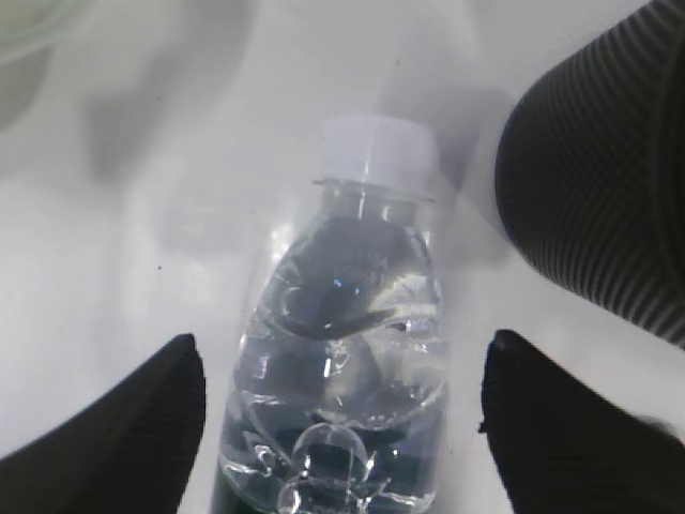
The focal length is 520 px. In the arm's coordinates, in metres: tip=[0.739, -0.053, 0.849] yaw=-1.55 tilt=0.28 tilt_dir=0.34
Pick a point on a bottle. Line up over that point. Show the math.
Bottle: at (347, 374)
Going straight down, the gripper lands at: (340, 344)
Gap right in the image ≈ 0.002 m
Gap up in the image ≈ -0.006 m
Image right, in the arm's axes = (cos(yaw), sin(yaw)) = (cos(-1.55), sin(-1.55)) = (0.021, -1.000)
Image up, in the arm's axes = (-sin(yaw), cos(yaw)) = (1.000, 0.021)
Move = gap right * image right + gap up * image up = 0.002 * (0.021, -1.000) + (-0.006) * (1.000, 0.021) = (-0.006, -0.002) m
New position = tip + move = (0.739, -0.053) + (-0.006, -0.002) = (0.733, -0.055) m
Length of the move = sqrt((-0.006)^2 + (-0.002)^2) = 0.006 m
Lined up before moving (within 0.02 m)? 0.006 < 0.02, so yes
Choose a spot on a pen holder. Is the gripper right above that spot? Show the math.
Pen holder: at (600, 162)
Going straight down, the gripper lands at: (340, 344)
Gap right in the image ≈ 0.047 m
Gap up in the image ≈ 0.043 m
Image right, in the arm's axes = (cos(yaw), sin(yaw)) = (cos(-1.55), sin(-1.55)) = (0.021, -1.000)
Image up, in the arm's axes = (-sin(yaw), cos(yaw)) = (1.000, 0.021)
Move = gap right * image right + gap up * image up = 0.047 * (0.021, -1.000) + 0.043 * (1.000, 0.021) = (0.044, -0.046) m
New position = tip + move = (0.739, -0.053) + (0.044, -0.046) = (0.783, -0.099) m
Length of the move = sqrt(0.044^2 + (-0.046)^2) = 0.064 m
Lined up (within 0.02 m)? 0.064 >= 0.02, so no
